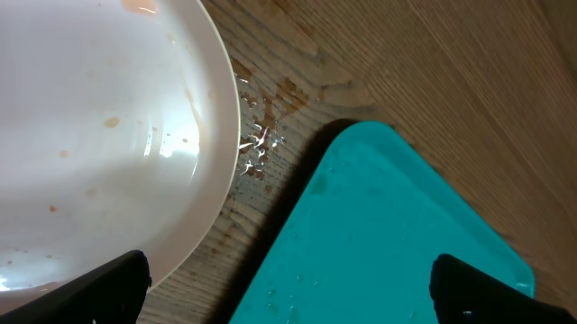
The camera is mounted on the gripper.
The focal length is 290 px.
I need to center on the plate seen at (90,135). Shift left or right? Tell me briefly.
The plate seen at (90,135)? left.
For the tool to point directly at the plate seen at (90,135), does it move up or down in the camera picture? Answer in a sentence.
Shift up.
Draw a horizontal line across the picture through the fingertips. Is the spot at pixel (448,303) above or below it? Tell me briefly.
The spot at pixel (448,303) appears below the fingertips in the picture.
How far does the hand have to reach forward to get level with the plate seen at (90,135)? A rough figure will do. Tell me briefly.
Estimated 7 cm.
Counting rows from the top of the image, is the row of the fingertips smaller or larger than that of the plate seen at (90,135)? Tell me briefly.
The row number is larger for the fingertips.
